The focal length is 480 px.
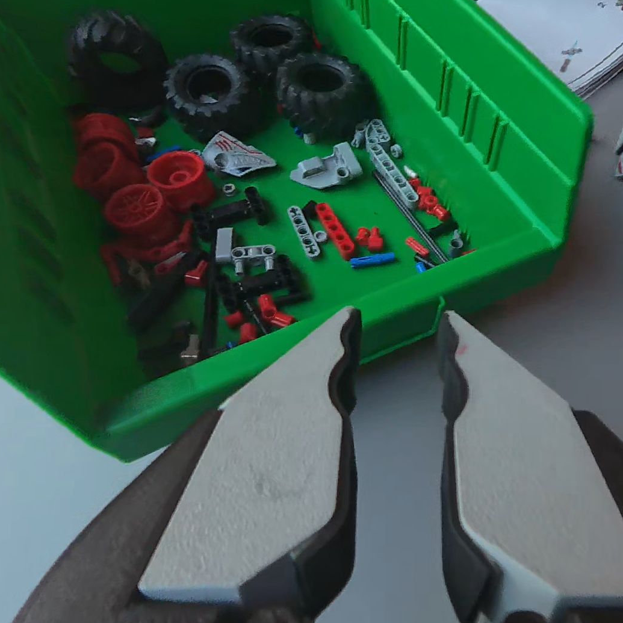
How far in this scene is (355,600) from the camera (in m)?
0.18

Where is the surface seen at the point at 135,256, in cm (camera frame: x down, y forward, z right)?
(-2.7, 28.6, -8.8)

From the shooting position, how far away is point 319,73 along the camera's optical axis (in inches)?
13.13

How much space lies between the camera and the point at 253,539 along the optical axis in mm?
70

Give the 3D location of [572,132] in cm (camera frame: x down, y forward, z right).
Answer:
(-6.8, 17.6, 10.0)

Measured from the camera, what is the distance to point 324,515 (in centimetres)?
7.1

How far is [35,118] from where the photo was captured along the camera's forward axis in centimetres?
30.4

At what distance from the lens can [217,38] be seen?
0.38m

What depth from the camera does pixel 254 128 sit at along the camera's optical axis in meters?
0.34

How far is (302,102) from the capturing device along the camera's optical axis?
31.0cm

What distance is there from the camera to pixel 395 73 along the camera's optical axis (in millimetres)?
292
